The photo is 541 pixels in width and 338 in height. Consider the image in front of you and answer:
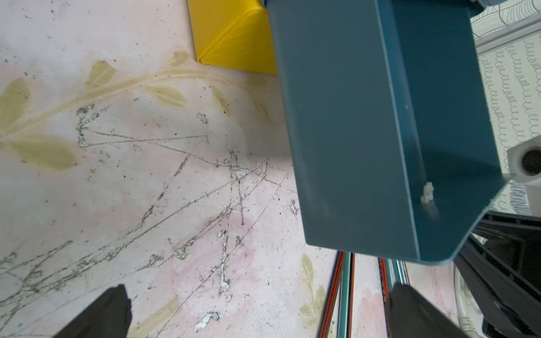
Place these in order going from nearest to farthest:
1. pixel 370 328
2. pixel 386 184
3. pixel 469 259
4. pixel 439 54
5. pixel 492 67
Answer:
pixel 386 184, pixel 469 259, pixel 439 54, pixel 370 328, pixel 492 67

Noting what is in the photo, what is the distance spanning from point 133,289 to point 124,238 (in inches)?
1.07

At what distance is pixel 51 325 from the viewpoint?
13.4 cm

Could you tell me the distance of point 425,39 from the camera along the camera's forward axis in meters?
0.250

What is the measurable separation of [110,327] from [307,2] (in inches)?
5.70

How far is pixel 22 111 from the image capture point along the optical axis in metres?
0.135

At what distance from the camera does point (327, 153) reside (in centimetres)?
13.4

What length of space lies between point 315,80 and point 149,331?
6.25 inches

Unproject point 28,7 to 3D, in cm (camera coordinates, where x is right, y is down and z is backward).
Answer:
(-13.4, -8.4, -14.1)

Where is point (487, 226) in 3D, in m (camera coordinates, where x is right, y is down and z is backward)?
(0.142, 0.035, -0.192)

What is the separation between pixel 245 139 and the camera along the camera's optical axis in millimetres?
230

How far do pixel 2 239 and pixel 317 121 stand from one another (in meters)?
0.156

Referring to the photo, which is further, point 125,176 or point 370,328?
point 370,328

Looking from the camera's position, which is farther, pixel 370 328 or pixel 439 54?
pixel 370 328

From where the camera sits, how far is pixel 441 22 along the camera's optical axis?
238 mm

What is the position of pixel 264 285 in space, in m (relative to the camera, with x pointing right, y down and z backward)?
(-0.005, 0.083, -0.221)

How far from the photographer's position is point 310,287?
25.4cm

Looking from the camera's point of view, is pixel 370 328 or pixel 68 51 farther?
pixel 370 328

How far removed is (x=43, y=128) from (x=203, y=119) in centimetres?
9.7

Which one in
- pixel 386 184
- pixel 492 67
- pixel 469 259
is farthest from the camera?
pixel 492 67

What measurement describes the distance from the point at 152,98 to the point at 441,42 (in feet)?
0.806

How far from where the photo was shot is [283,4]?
140 mm

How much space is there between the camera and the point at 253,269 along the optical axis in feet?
0.711
